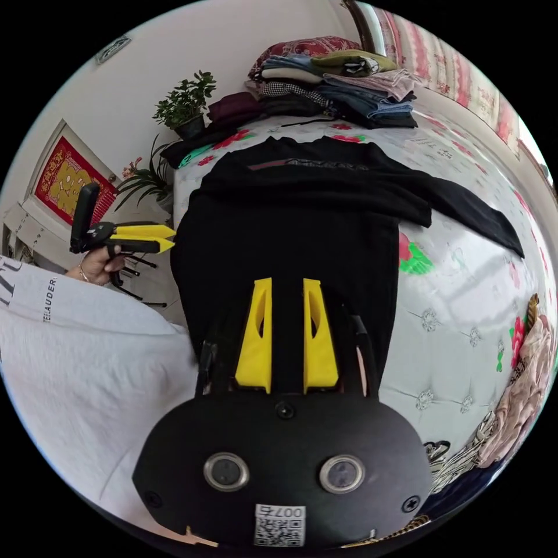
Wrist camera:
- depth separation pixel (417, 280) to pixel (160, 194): 81.2 centimeters.
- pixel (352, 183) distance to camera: 27.6 centimeters.
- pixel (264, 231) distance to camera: 28.0 centimeters.
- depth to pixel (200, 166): 49.7 centimeters.
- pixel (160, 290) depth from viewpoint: 141.0 centimeters.
